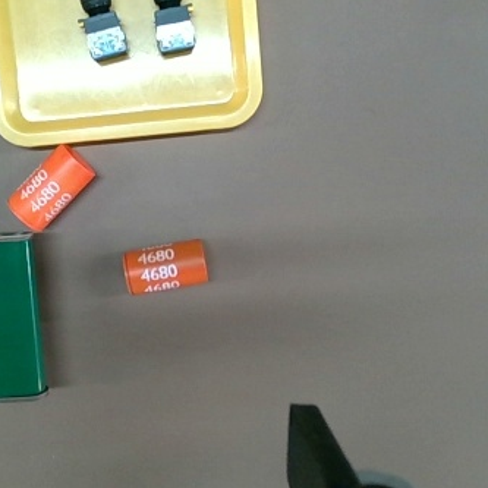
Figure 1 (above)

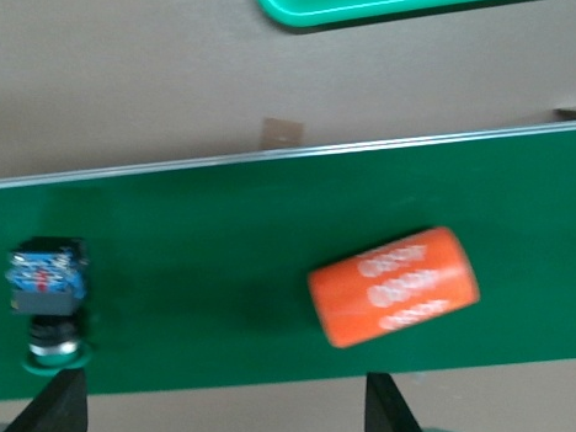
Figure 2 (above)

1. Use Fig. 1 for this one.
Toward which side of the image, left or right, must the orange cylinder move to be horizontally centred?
Right
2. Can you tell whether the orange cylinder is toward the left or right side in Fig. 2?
Right
